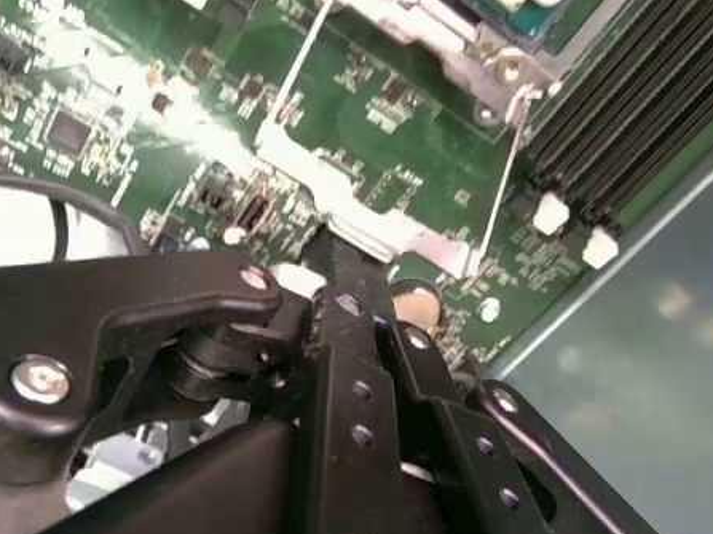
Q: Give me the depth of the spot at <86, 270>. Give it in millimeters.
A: 90
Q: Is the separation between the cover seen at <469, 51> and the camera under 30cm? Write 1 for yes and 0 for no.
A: 1
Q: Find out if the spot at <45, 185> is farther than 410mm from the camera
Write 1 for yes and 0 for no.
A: 0
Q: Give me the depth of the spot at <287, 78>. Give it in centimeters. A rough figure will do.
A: 18
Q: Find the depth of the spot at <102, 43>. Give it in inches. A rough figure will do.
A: 7
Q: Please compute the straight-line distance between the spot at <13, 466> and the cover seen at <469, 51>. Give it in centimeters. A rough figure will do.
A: 15
